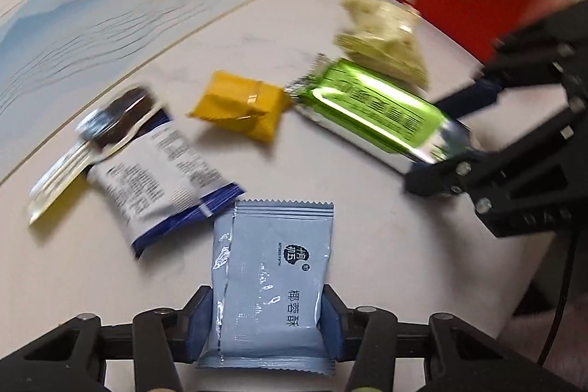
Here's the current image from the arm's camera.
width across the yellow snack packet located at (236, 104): 0.047 m
